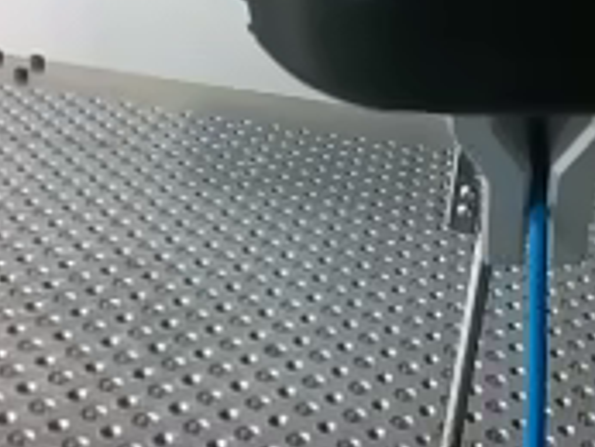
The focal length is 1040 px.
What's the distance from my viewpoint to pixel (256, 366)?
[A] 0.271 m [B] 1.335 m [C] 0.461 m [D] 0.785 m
C
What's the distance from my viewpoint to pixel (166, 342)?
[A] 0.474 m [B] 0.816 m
A
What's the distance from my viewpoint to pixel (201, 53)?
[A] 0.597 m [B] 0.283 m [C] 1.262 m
C
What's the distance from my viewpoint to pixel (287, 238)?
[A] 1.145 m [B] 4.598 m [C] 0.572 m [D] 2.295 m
C
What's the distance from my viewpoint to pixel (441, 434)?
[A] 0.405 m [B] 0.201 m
A
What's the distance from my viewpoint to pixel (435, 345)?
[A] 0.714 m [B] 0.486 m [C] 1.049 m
B
